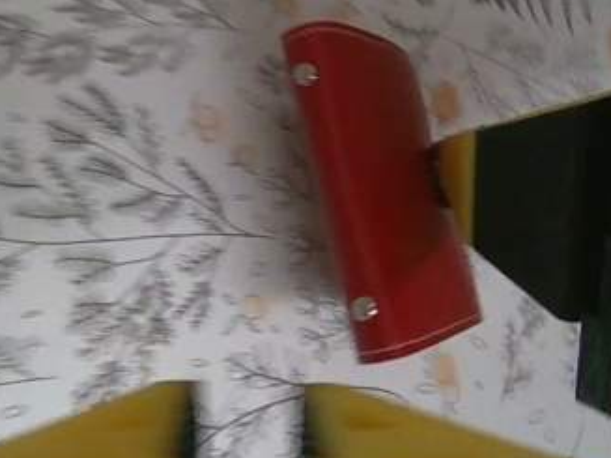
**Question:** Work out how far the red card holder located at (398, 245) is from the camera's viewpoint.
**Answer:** 223 mm

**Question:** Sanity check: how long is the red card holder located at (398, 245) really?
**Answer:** 102 mm

